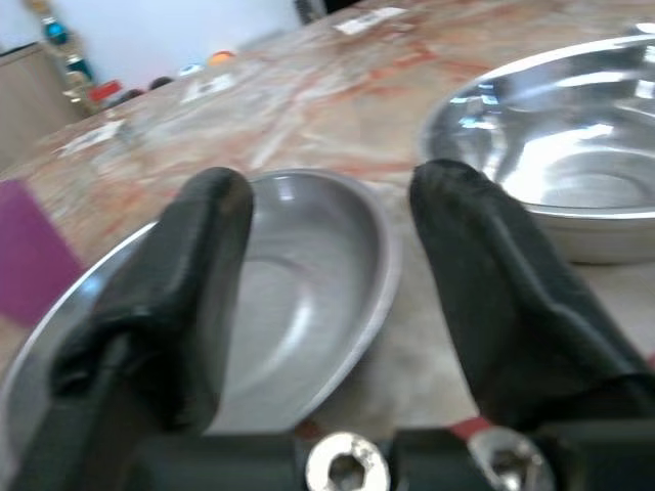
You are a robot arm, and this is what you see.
farther one between the spot at pixel (x=644, y=224) and the plate seen at (x=288, y=297): plate seen at (x=288, y=297)
the spot at pixel (x=19, y=315) depth from viewpoint (mm): 245
the bowl seen at (x=573, y=153) camera distance (mm): 197
more remote of the spot at pixel (x=195, y=215) and the spot at pixel (x=255, y=76): spot at pixel (x=255, y=76)
the spot at pixel (x=299, y=349) z-depth (mm): 166
